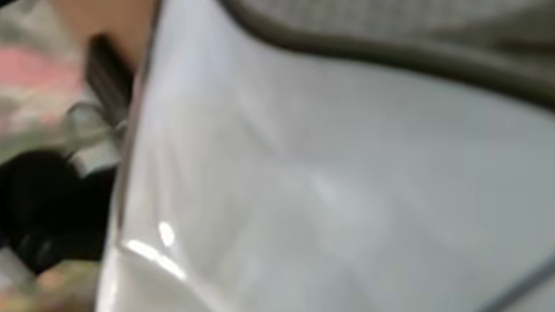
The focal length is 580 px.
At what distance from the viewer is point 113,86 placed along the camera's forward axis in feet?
1.874

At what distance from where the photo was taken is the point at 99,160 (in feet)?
1.793

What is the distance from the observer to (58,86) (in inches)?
43.71

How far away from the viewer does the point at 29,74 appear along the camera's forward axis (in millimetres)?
1049

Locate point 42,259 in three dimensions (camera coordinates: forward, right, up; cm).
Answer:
(41.2, -16.9, -7.3)

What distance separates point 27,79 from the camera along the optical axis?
3.472ft

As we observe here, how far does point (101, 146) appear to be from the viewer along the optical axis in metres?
0.570

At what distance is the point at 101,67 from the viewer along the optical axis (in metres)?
0.590

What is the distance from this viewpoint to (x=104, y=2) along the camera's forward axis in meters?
0.600

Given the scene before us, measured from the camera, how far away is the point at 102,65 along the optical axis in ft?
1.931
